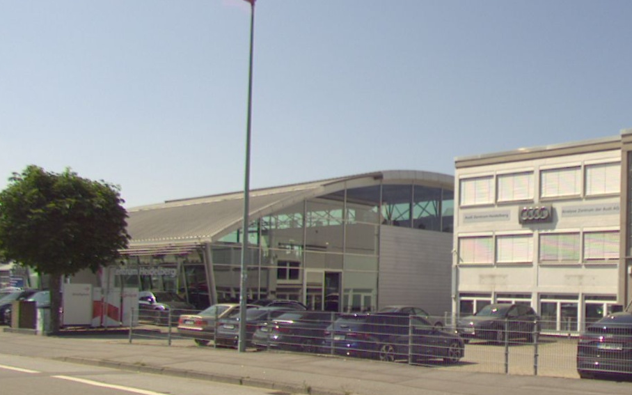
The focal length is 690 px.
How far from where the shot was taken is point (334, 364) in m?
15.5

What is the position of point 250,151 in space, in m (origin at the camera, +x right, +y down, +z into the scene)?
(-1.67, -1.17, 19.51)

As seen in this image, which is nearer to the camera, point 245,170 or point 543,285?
point 245,170

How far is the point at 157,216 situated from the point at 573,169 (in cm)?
2975

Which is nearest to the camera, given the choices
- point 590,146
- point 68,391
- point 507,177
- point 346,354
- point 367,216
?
point 68,391

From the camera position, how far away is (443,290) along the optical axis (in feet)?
158

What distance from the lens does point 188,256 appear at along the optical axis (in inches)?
1371

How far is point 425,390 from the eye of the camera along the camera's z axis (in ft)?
38.3

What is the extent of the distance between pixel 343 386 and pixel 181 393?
2788 mm

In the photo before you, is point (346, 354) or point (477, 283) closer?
point (346, 354)

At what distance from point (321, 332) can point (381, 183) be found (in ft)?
94.1

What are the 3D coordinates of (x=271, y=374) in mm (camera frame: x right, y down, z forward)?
(-903, 3555, 14469)

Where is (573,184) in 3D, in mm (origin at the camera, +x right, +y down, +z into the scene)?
(12058, -669, 31320)

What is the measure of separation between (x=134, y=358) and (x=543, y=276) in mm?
20116

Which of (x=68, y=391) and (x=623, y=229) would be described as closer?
(x=68, y=391)

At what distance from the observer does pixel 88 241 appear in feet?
99.1

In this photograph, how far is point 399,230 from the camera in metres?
45.8

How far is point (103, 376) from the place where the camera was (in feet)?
52.4

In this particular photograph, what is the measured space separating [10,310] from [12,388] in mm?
20723

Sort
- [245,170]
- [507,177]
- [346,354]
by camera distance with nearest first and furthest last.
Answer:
[346,354]
[245,170]
[507,177]

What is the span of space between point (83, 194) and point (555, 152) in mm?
20908

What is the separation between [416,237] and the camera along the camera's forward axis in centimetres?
4658

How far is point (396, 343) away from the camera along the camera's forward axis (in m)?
14.8
